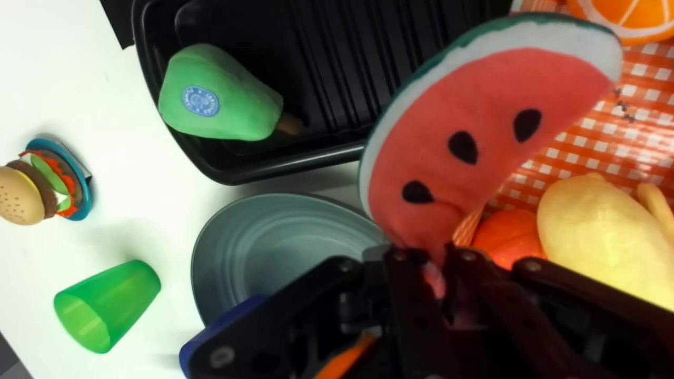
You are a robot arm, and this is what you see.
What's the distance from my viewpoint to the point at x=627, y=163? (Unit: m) roughly 0.216 m
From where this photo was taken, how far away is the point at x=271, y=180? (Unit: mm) roughly 328 mm
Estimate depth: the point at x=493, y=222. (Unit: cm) roughly 22.7 cm
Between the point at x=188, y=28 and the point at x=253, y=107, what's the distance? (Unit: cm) roughly 10.7 cm
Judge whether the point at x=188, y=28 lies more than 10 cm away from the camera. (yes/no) yes
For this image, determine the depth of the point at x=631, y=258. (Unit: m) roughly 0.171 m
